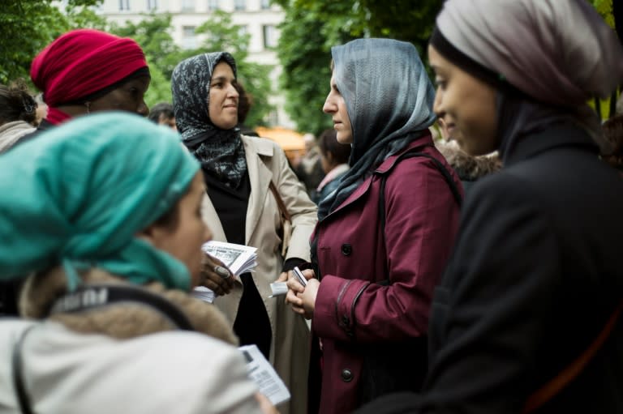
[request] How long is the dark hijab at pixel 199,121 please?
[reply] Probably 39 cm.
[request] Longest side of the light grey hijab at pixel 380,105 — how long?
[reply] Somewhere around 45 cm.
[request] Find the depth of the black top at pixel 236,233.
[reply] About 264 cm from the camera.
